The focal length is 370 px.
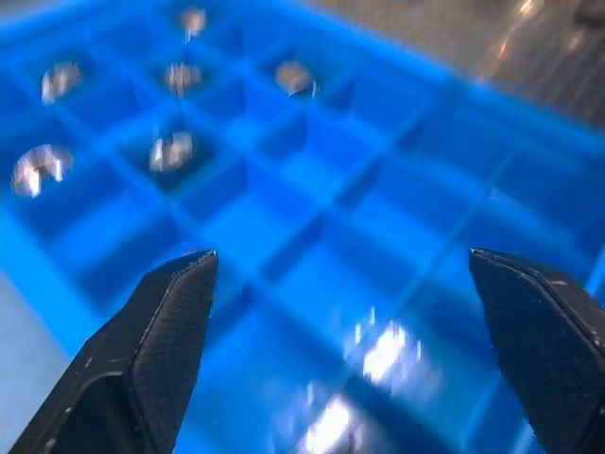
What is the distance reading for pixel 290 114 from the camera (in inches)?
9.03

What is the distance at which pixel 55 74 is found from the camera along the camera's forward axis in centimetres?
24.6

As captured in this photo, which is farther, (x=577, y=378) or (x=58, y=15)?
(x=58, y=15)

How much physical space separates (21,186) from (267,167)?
0.14 meters

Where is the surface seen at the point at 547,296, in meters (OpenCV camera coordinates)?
(0.047, 0.014, 0.071)

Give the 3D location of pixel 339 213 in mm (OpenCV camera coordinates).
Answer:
(18, -7, 189)

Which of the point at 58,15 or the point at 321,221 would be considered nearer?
the point at 321,221

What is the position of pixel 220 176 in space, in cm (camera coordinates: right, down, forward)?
(-4.6, -2.8, 20.5)

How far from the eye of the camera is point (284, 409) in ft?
0.51

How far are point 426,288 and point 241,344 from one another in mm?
91

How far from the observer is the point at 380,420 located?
15.2cm

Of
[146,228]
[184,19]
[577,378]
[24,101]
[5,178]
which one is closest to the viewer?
[577,378]

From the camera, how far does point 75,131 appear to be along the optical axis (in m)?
0.22

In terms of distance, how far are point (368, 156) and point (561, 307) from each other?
14.8 cm

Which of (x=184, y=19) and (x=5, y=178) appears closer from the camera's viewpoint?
(x=5, y=178)

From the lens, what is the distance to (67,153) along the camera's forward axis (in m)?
0.22

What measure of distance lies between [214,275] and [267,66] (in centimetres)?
20.7

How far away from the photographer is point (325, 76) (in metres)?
0.26

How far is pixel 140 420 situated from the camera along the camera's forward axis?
6.1 cm

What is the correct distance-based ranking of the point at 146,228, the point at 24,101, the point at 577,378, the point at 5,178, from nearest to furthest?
1. the point at 577,378
2. the point at 146,228
3. the point at 5,178
4. the point at 24,101

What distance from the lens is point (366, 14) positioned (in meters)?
0.39

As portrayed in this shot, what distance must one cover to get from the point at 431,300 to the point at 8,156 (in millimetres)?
251

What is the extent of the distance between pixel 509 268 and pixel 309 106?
0.579 feet
